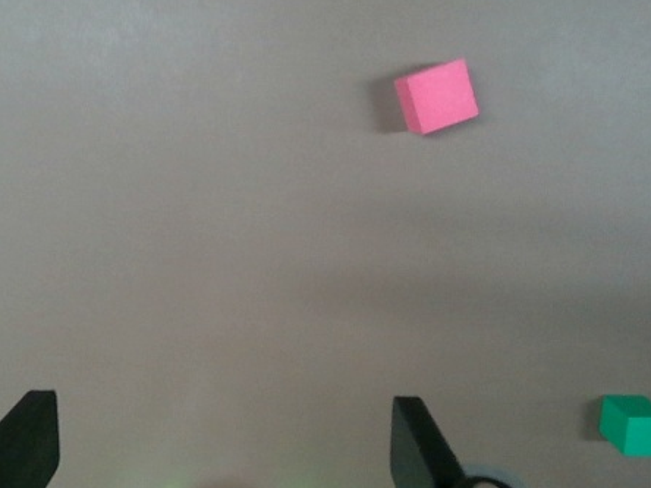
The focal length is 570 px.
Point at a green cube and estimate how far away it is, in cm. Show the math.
Pixel: (635, 425)
Edges: (634, 455), (637, 396)
Apparent size = √((637 - 634)² + (455 - 396)²) = 59 px
True size ≈ 6.9 cm
Depth = focal length × true size / apparent size = 570 × 6.9 / 59 = 66.7 cm
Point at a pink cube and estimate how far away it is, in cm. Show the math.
Pixel: (437, 97)
Edges: (428, 68), (446, 127)
Apparent size = √((446 - 428)² + (127 - 68)²) = 62 px
True size ≈ 6.2 cm
Depth = focal length × true size / apparent size = 570 × 6.2 / 62 = 57.0 cm
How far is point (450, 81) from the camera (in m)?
0.567
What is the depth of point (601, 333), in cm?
67.5
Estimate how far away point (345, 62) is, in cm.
61.9
